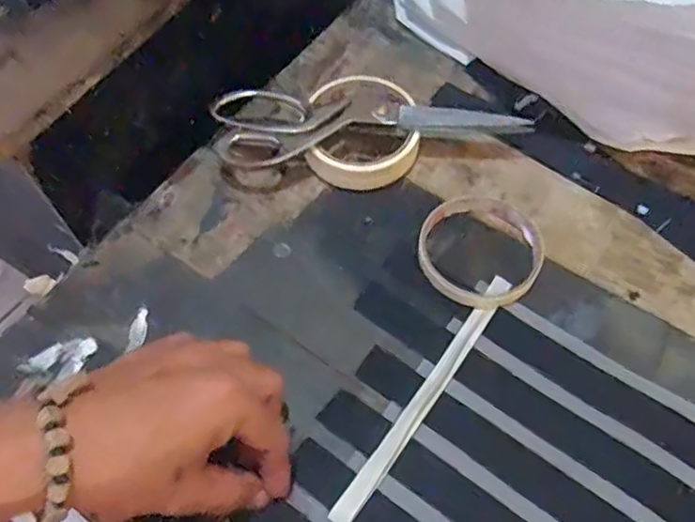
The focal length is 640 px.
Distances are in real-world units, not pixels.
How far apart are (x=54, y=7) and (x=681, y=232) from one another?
1.628ft

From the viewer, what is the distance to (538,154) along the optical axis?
0.483m

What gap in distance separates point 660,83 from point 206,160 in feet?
1.111

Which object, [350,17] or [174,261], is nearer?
[174,261]

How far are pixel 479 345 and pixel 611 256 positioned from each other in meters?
0.117

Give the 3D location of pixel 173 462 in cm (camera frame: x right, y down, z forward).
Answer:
(-7.6, 8.8, 28.2)

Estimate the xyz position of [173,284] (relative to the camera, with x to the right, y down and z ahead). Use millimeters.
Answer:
(-117, 16, 433)

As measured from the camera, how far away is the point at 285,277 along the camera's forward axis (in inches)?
17.20

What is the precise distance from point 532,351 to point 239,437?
202mm

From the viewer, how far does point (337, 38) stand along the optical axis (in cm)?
55.4

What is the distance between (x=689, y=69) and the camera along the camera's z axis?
1.507 ft

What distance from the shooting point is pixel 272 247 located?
45.1 cm

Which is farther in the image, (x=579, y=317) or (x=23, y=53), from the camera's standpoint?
(x=23, y=53)

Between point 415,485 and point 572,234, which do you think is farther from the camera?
point 572,234

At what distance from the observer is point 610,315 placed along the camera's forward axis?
0.419 meters

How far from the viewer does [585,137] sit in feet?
1.615

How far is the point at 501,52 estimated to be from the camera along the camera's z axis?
499 millimetres

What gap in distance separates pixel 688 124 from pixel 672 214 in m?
0.073

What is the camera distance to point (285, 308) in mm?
424

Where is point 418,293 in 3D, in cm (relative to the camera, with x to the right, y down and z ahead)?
(4.8, 2.2, 43.4)

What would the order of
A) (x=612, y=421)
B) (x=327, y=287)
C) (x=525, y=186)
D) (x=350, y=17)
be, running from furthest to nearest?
(x=350, y=17), (x=525, y=186), (x=327, y=287), (x=612, y=421)

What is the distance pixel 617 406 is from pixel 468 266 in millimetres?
128

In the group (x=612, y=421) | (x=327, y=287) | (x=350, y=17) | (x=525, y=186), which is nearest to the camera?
(x=612, y=421)
